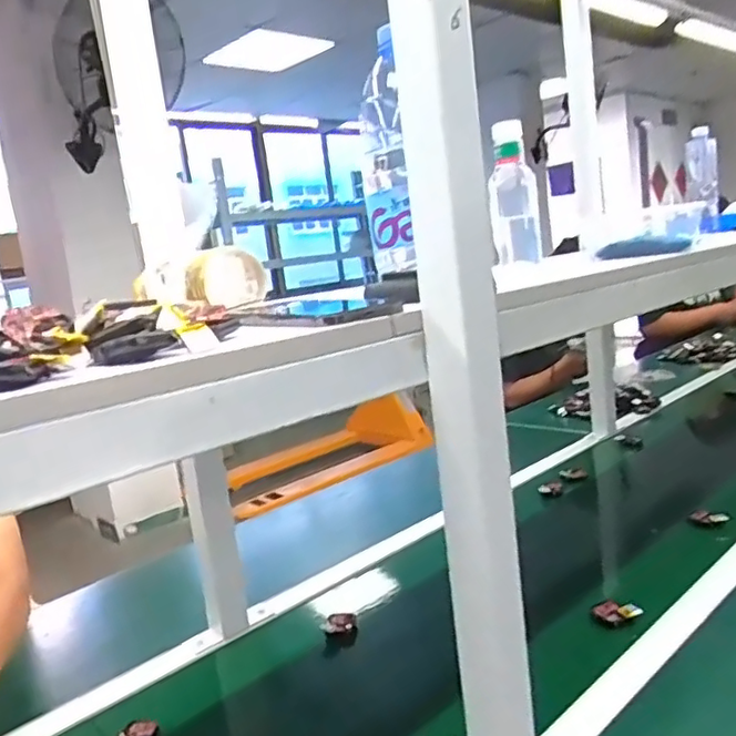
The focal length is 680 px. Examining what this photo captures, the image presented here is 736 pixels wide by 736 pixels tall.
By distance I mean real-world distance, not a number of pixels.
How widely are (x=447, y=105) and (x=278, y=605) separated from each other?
0.680 metres

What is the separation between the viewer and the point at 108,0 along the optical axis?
733 millimetres

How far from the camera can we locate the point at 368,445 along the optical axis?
112.25 inches

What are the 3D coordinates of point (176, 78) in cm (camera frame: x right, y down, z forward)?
(-72.1, -109.3, 256.5)

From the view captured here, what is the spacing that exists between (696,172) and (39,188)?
7.384 feet

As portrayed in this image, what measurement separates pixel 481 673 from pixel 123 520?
2394mm

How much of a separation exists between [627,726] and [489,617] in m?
0.182

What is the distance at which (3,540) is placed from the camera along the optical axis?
33.25 inches

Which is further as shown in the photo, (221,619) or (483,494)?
(221,619)

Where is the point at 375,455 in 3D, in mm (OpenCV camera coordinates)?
(30, 361, 2825)

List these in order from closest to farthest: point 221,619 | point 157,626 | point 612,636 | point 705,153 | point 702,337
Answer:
point 612,636 < point 221,619 < point 705,153 < point 702,337 < point 157,626

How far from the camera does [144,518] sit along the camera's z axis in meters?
2.662

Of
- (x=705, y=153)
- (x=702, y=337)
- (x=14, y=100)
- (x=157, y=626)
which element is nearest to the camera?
(x=705, y=153)

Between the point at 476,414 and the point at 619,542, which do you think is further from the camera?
the point at 619,542

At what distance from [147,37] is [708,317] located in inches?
78.47

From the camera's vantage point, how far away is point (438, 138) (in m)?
0.464

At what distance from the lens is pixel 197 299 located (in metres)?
0.612

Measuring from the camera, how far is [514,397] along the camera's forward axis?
1.948 m

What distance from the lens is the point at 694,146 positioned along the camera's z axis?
4.616ft

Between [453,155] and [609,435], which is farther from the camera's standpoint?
[609,435]

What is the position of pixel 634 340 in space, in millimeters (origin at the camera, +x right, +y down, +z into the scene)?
(982, -100, 2504)

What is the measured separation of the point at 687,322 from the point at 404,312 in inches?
81.21

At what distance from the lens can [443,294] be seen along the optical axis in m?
0.485
